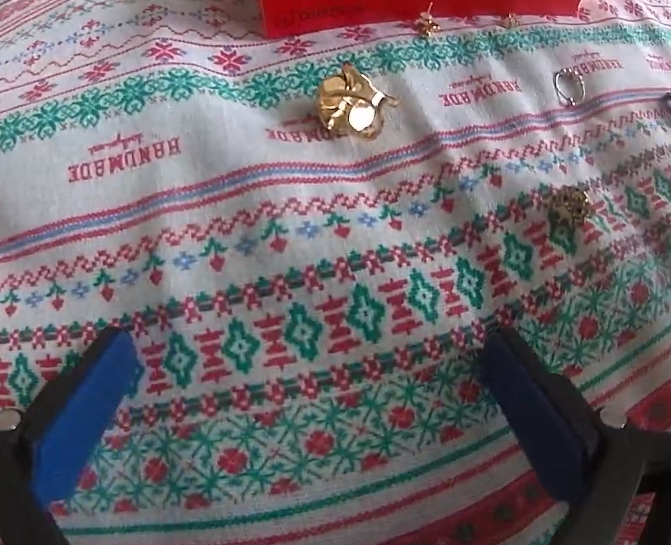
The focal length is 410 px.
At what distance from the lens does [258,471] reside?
0.092 meters

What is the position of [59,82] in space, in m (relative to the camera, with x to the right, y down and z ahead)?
(-0.110, -0.073, 0.124)

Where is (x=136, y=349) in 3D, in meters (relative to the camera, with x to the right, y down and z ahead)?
(-0.054, 0.023, 0.104)

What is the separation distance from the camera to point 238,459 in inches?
3.68

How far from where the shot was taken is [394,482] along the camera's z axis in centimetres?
9.0

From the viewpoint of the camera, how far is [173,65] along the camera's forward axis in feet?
0.423

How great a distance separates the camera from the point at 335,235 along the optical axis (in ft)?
0.388

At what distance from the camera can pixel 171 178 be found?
11.8cm

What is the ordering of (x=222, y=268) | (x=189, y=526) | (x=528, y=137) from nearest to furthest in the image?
(x=189, y=526), (x=222, y=268), (x=528, y=137)

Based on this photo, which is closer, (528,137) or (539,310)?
(539,310)

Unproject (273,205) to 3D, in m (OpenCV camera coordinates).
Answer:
(-0.018, -0.019, 0.118)

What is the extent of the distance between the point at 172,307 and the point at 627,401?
0.436 ft

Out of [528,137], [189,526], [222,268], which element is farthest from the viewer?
[528,137]

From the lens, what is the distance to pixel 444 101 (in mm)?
144

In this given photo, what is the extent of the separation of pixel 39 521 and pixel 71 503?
2.22 inches

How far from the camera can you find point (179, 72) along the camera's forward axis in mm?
127

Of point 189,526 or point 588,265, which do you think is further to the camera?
point 588,265

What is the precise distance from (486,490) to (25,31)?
0.266 metres

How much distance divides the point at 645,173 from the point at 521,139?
61 mm

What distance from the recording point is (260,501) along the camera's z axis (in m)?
0.088

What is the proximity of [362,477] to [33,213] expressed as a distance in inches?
5.04

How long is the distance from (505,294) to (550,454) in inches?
2.16
